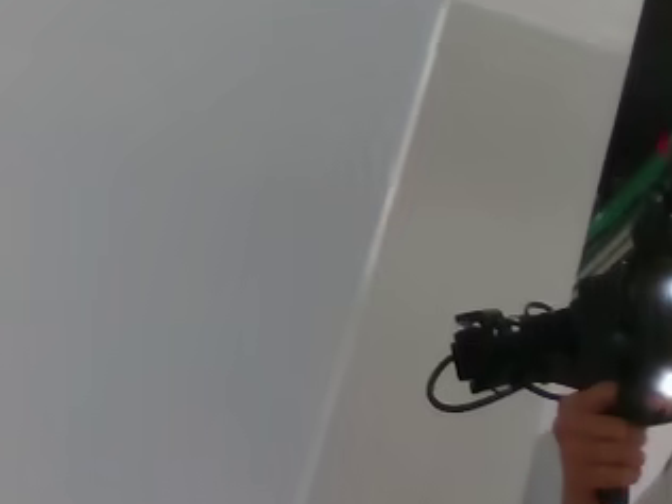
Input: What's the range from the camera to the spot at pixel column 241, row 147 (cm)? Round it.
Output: 81 cm
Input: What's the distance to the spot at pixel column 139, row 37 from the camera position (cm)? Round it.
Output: 83 cm
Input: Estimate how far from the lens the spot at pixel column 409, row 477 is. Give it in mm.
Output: 1807 mm
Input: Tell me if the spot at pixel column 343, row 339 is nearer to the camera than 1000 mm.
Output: Yes
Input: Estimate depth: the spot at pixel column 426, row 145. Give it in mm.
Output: 2017 mm
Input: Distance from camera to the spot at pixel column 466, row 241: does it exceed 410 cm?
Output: No
